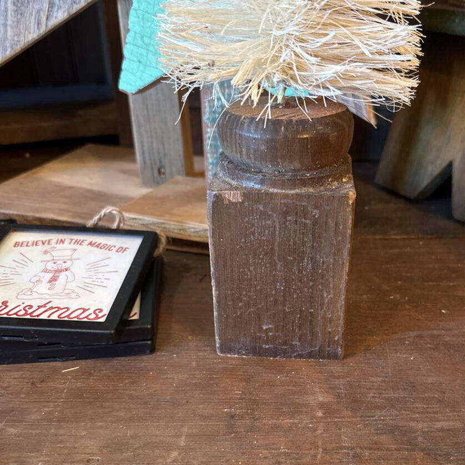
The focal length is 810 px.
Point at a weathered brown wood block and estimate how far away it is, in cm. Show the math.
Pixel: (282, 231)
Endpoints: (276, 355), (287, 105)
Size in pixels = √((287 - 276)² + (355 - 105)²) = 250 px
Real size ≈ 16.3 cm
Distance = focal length · real size / size in pixels = 810 · 16.3 / 250 = 52.8 cm
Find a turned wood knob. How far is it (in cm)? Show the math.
Pixel: (287, 136)
Endpoints: (218, 137), (353, 132)
Size in pixels = √((353 - 218)² + (137 - 132)²) = 135 px
Real size ≈ 8.3 cm
Distance = focal length · real size / size in pixels = 810 · 8.3 / 135 = 49.8 cm
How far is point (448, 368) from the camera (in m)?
0.558
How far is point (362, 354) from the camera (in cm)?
57.4
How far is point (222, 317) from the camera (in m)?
0.558
